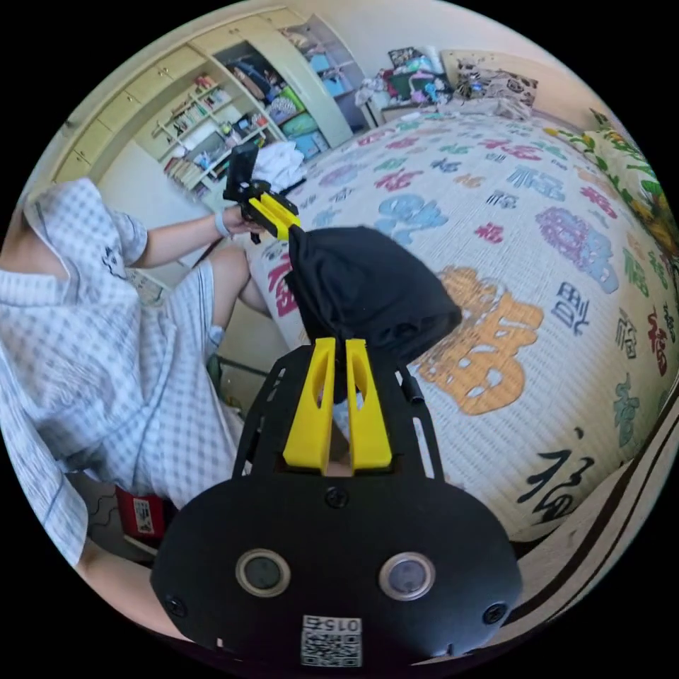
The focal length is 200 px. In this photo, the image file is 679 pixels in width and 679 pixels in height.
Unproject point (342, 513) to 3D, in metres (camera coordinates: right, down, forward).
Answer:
(0.001, 0.044, 0.040)

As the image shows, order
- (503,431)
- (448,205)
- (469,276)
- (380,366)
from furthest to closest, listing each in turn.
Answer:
(448,205) > (469,276) > (503,431) > (380,366)

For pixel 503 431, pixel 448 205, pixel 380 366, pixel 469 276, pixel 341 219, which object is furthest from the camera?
pixel 341 219

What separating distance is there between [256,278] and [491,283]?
46.0 cm

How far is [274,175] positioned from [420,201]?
51.9 centimetres

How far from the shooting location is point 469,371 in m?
0.164

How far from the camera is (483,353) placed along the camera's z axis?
0.532 ft

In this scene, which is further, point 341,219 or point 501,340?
point 341,219

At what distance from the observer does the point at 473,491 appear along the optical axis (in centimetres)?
12.0

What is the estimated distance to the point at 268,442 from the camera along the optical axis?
0.062m

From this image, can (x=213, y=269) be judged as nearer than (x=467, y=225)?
No

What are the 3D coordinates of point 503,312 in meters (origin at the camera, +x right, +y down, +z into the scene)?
(0.174, -0.034, 0.164)

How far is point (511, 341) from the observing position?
0.151 metres

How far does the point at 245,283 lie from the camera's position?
1.634 ft

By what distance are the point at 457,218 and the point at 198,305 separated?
523mm

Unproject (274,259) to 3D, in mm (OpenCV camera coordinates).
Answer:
(-140, -184, 391)

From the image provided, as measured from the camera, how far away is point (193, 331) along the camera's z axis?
349mm

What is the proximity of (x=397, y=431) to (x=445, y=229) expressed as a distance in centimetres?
28.8

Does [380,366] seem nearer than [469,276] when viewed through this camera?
Yes

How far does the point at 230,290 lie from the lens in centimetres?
44.9

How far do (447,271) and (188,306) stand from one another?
48.6 centimetres

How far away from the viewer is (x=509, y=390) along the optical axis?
0.138 m

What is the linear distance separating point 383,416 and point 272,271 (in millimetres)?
390
